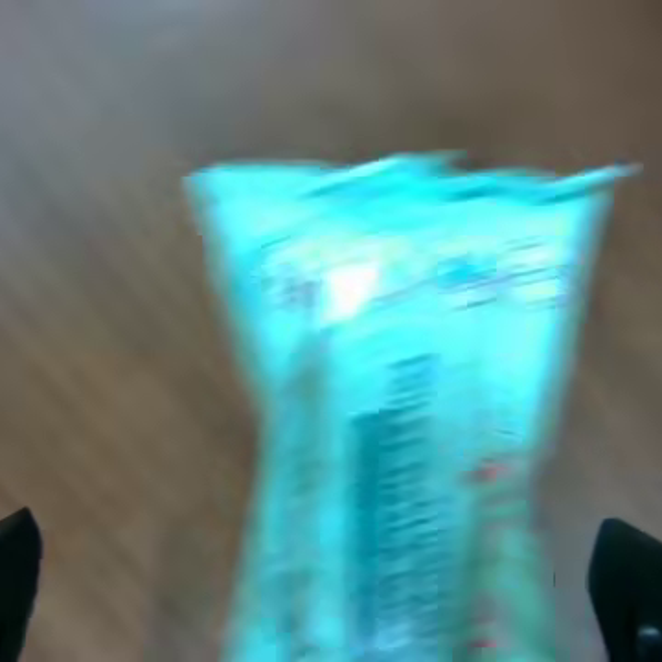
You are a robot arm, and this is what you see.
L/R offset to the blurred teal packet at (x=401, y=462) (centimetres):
right: 1.7
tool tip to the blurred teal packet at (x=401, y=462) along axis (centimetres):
2.5
